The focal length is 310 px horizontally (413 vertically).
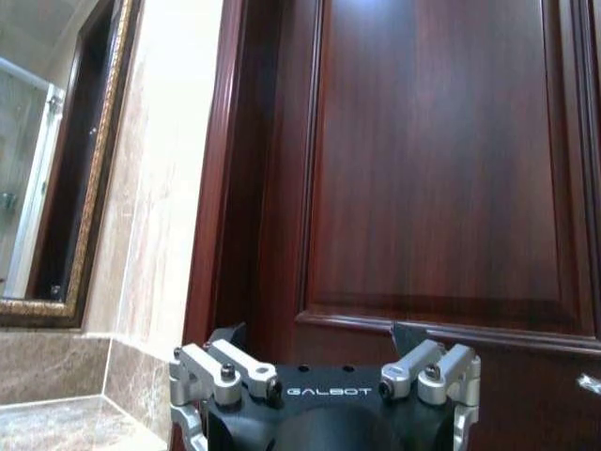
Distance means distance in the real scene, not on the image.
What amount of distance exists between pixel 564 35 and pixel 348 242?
34.6cm

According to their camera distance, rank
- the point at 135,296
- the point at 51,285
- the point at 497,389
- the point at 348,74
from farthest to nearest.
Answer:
the point at 51,285, the point at 135,296, the point at 348,74, the point at 497,389

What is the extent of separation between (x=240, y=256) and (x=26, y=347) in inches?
20.02

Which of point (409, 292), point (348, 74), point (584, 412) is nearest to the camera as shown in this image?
point (584, 412)

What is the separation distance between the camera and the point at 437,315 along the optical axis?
413 millimetres

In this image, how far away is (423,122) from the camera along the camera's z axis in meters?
0.47

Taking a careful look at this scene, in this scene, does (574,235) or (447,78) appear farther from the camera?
(447,78)

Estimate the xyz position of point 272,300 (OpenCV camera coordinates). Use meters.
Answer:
(-0.063, 0.106, 0.608)

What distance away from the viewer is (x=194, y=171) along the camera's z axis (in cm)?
72.1

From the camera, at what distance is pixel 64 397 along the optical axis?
707mm

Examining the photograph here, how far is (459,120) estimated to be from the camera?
0.44m

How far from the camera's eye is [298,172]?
0.63 metres

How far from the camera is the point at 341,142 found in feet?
1.87

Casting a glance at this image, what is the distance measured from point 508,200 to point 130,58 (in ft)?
3.17

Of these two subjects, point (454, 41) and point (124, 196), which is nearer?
point (454, 41)

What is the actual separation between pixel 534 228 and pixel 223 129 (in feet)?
1.76

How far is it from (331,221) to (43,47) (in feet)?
8.41

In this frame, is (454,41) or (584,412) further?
(454,41)

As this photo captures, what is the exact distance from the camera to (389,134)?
511 millimetres

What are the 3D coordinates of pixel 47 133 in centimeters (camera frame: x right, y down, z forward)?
(-156.3, -43.3, 183.7)

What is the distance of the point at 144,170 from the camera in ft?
2.96

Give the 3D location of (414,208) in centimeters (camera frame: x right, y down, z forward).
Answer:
(16.6, -2.4, 46.0)

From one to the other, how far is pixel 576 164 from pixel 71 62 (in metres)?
2.15
